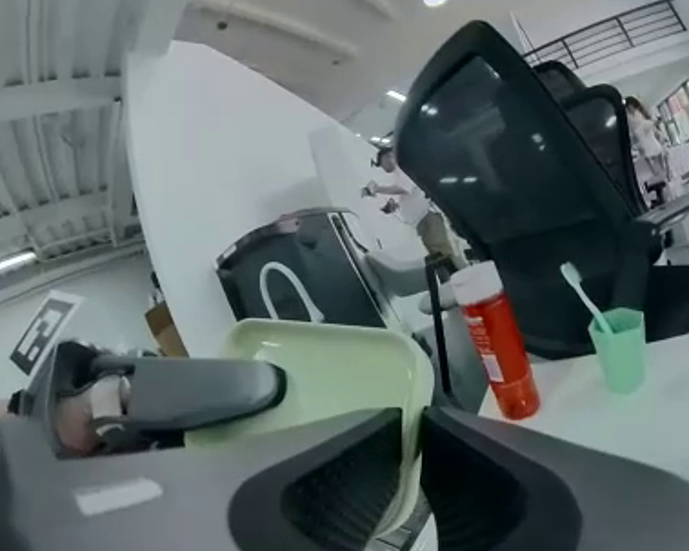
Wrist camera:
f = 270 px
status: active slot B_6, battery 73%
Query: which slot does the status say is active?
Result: slot B_6
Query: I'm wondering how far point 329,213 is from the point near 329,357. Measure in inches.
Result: 46.8
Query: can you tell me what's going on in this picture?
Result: a gripper is holding a pale green tray near a white table with a red bottle and a toothbrush in a cup, with black office chairs and people in the background.
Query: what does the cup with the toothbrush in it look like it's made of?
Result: it looks like it's made of plastic.
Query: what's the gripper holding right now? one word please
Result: tray
